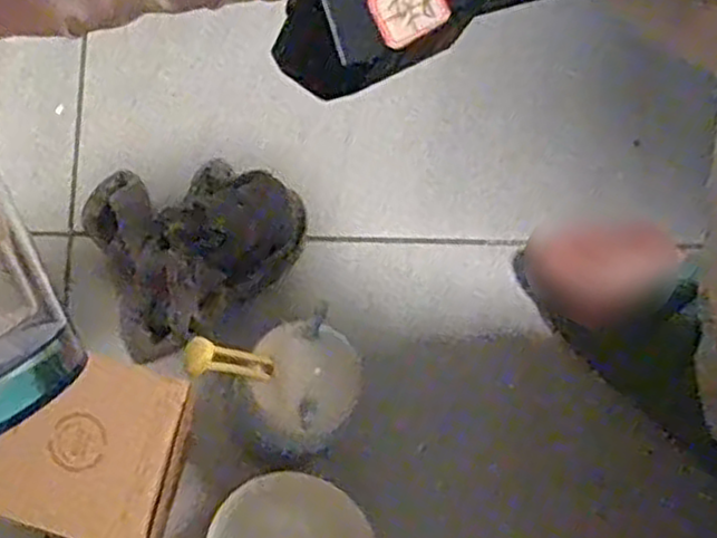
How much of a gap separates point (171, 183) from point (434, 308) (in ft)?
0.745

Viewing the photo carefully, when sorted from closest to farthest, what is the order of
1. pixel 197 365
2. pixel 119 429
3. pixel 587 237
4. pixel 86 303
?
pixel 119 429 → pixel 197 365 → pixel 86 303 → pixel 587 237

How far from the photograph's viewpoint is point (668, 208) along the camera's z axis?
64.4 cm

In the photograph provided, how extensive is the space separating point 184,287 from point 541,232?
0.286m

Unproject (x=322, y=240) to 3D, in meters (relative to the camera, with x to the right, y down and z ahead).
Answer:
(-0.030, -0.022, 0.630)

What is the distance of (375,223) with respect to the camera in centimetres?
67.5

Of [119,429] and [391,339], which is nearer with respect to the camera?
[119,429]

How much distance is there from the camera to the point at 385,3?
0.831ft

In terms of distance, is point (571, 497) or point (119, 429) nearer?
point (119, 429)

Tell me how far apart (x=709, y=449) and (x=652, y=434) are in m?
0.034

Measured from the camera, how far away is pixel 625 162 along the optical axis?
2.071 feet

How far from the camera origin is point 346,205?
66.8 cm

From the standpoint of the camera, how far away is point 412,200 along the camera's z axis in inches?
26.46

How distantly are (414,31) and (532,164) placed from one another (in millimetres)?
402

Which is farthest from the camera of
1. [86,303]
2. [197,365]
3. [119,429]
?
[86,303]

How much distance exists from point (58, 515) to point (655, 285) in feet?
1.537

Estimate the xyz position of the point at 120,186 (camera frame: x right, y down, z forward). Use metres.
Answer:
(-0.173, -0.060, 0.572)

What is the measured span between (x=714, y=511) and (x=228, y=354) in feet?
1.173

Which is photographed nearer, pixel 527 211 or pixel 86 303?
pixel 86 303

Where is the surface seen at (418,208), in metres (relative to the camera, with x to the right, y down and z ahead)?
(0.044, -0.049, 0.674)

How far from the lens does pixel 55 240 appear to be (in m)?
0.592

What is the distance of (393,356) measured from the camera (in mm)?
640

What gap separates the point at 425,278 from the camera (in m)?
0.643
